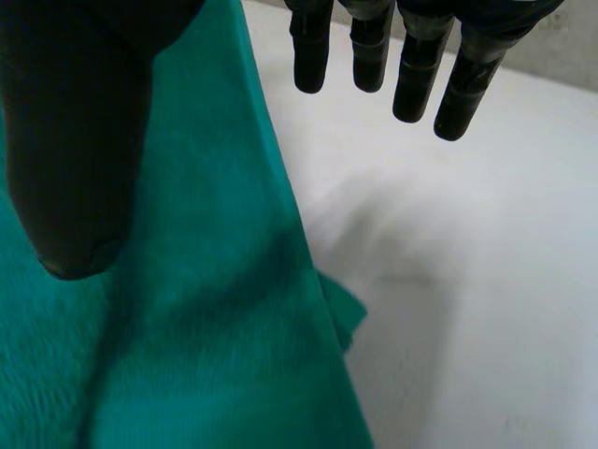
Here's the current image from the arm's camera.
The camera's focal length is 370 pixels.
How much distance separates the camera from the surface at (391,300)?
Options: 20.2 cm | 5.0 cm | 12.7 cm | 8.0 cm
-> 20.2 cm
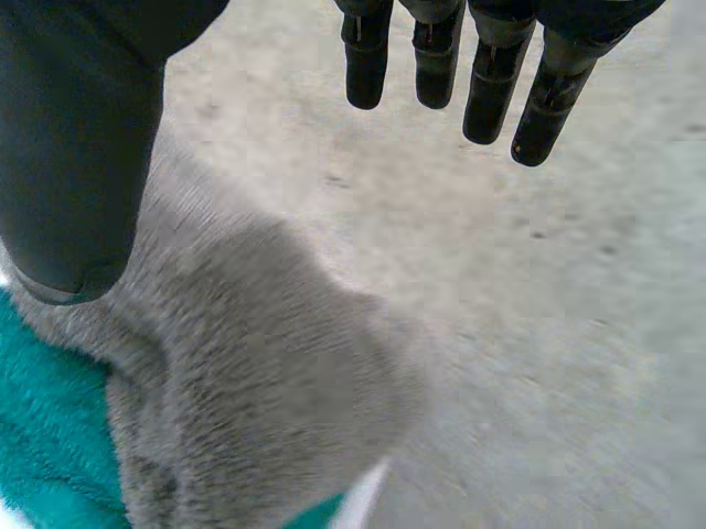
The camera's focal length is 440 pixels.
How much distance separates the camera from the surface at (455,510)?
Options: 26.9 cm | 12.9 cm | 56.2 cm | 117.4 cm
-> 56.2 cm
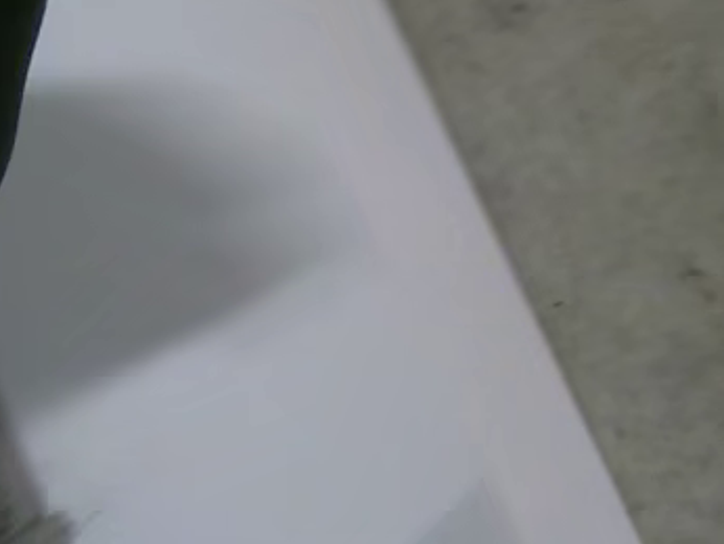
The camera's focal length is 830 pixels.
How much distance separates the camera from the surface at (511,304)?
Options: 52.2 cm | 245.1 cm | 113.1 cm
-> 52.2 cm
